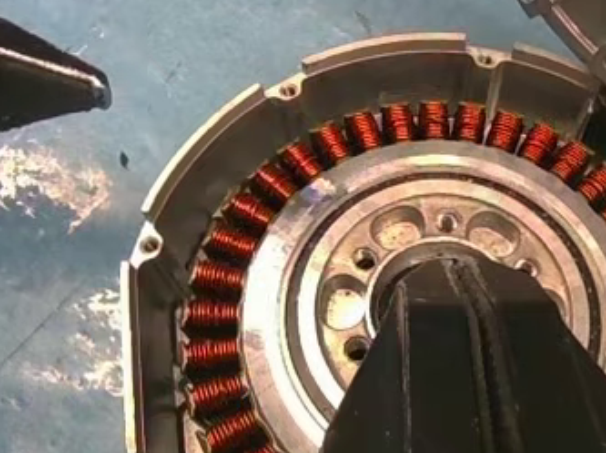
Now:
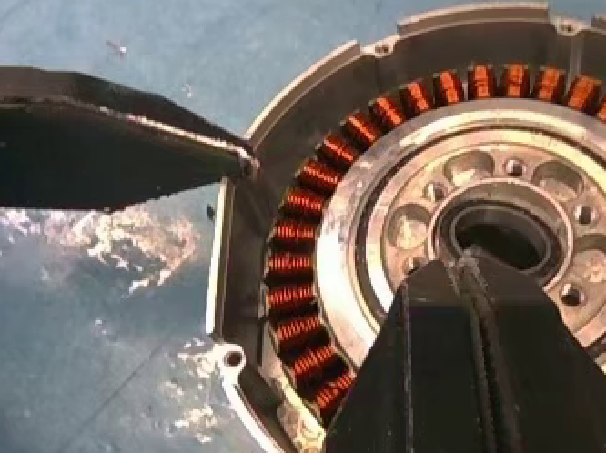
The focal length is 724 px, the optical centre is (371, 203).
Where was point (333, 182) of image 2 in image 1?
[251, 248]
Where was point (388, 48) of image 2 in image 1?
[295, 88]
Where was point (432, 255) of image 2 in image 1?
[367, 326]
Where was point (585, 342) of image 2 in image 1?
hidden
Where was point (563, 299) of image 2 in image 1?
hidden
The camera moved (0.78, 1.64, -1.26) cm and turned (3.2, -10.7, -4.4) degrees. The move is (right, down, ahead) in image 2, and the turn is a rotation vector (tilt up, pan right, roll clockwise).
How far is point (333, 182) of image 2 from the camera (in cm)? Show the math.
Same point in image 1: (251, 248)
Lens distortion: small
Corrected for the turn = (251, 248) rotated by (-3.2, 10.7, 4.4) degrees = (382, 284)
Shift in y = 284 - 182 = 102 px
Pixels from centre = 284 - 203 = 81 px
Depth = (focal length * move down - pixels from centre * move ahead) / shift = (724 * 1.64 - 81 * (-1.26)) / 102 = (1187.36 - (-102.06)) / 102 = 1289.42 / 102 = 12.6 cm
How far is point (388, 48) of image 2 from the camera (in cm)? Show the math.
Same point in image 1: (295, 88)
Lens distortion: small
Corrected for the turn = (295, 88) rotated by (-3.2, 10.7, 4.4) degrees = (438, 129)
Shift in y = 129 - 48 = 81 px
Pixels from centre = 129 - 203 = -74 px
Depth = (focal length * move down - pixels from centre * move ahead) / shift = (724 * 1.64 - (-74) * (-1.26)) / 81 = (1187.36 - 93.24) / 81 = 1094.12 / 81 = 13.5 cm
